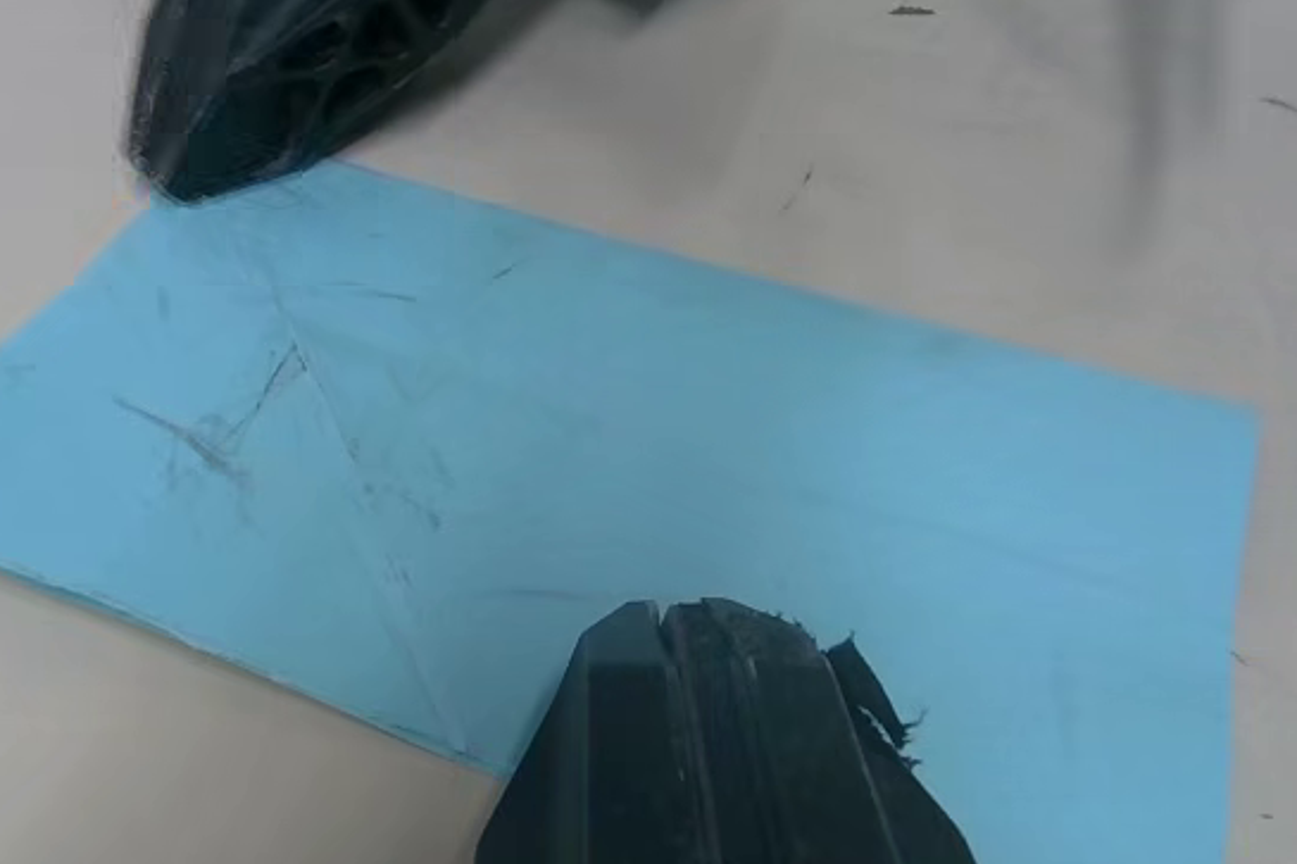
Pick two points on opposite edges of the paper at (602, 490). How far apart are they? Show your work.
Physical size ≈ 14.6 cm
Edges: (71, 288), (1225, 727)
Size in pixels = sqrt((1225 - 71)^2 + (727 - 288)^2) = 1235 px
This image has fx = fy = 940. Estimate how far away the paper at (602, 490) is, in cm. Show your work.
Depth = focal length * physical size / size in pixels = 940 * 14.6 / 1235 = 11.1 cm
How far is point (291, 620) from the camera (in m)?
0.099
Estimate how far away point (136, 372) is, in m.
0.115
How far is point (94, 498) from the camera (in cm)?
10.6
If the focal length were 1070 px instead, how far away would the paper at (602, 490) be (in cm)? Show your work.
Depth = focal length * physical size / size in pixels = 1070 * 14.6 / 1235 = 12.6 cm
